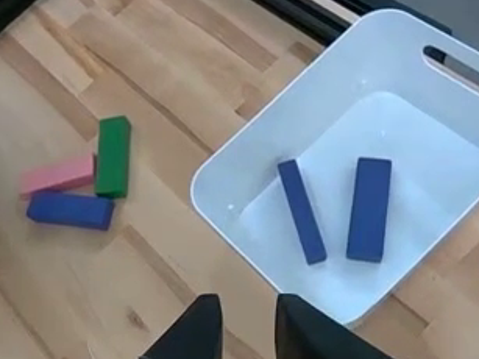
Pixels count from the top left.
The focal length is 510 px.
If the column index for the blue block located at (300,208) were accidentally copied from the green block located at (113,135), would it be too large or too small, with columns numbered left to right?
too small
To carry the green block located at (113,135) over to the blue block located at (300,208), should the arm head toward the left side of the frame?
no
